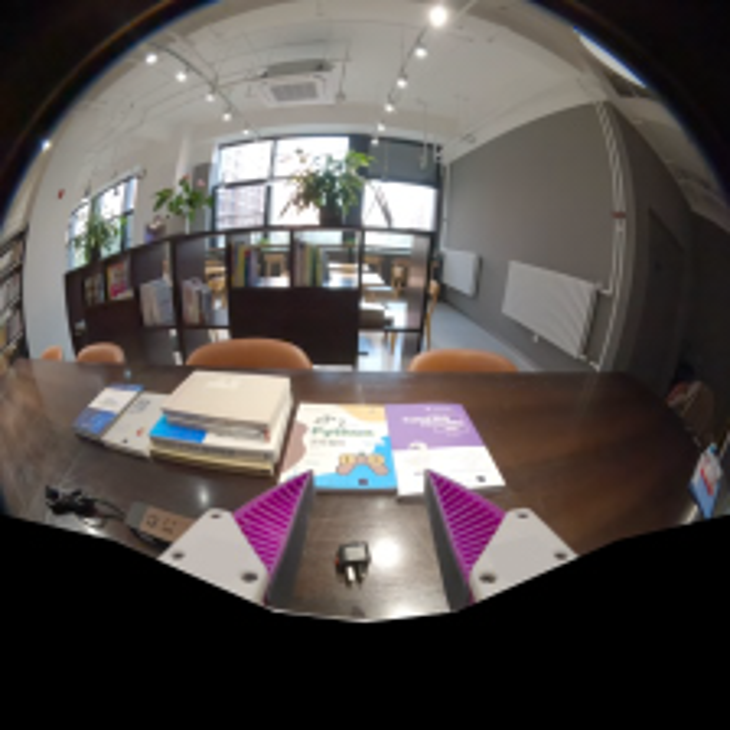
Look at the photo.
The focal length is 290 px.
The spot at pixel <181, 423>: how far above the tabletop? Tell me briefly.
Measured up from the tabletop, the spot at pixel <181, 423> is at 5.9 cm.
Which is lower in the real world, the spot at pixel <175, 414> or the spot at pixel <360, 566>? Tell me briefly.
The one that's lower is the spot at pixel <360, 566>.
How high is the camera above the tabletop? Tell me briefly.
The lens's height over the tabletop is 37.3 cm.
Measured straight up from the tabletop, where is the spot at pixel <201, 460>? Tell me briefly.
Measured up from the tabletop, the spot at pixel <201, 460> is at 1.7 cm.
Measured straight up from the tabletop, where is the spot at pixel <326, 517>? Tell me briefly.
Measured up from the tabletop, the spot at pixel <326, 517> is at 0.0 cm.
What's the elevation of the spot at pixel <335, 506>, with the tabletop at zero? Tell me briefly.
Relative to the tabletop, the height of the spot at pixel <335, 506> is 0.0 cm.
